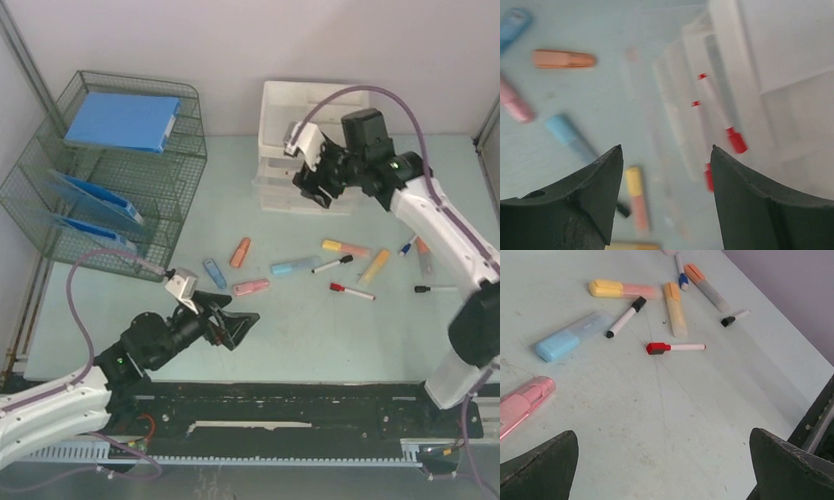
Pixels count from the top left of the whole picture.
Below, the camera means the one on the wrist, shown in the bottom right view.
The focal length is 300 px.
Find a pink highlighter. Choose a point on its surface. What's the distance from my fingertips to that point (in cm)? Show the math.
Where the fingertips would meet: pixel (662, 435), depth ≈ 14.9 cm
Pink highlighter: pixel (511, 409), depth ≈ 25.4 cm
Ahead = object depth − fingertip depth = 25.4 − 14.9 = 10.5 cm
Right of the fingertips ≈ -13.0 cm
Down from the fingertips ≈ -0.9 cm
Distance = √(ahead² + right² + down²) = √(10.5² + (-13.0)² + (-0.9)²) = 16.7 cm
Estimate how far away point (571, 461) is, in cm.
13.9
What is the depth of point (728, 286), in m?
0.627
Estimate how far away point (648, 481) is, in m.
0.296
